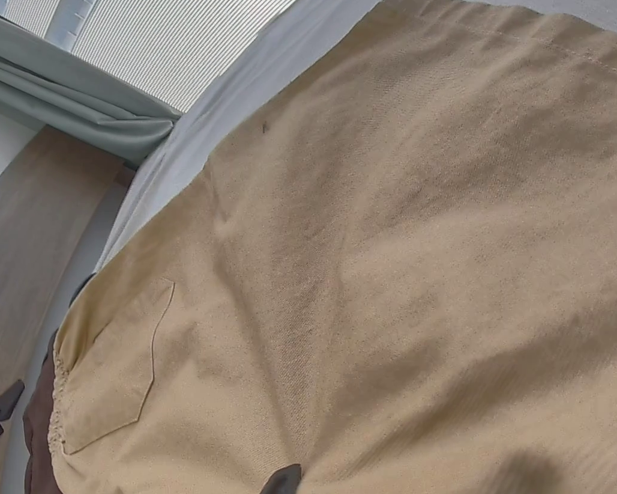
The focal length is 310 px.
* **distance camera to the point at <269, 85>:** 363 millimetres
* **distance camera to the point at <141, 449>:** 124 millimetres
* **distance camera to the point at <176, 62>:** 1063 millimetres
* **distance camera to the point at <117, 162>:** 1227 millimetres
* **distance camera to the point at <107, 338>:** 202 millimetres
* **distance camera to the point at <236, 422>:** 102 millimetres
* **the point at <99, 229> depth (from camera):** 1032 millimetres
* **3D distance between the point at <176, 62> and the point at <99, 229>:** 684 millimetres
